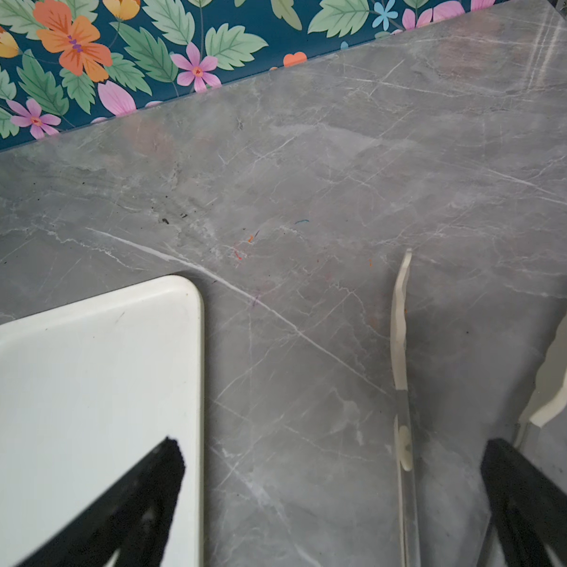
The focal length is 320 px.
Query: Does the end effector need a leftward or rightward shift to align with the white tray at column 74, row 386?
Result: left
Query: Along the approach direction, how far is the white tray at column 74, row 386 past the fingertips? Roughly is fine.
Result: 13 cm
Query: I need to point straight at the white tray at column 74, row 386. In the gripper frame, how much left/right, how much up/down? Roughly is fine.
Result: left: 20 cm, then down: 10 cm
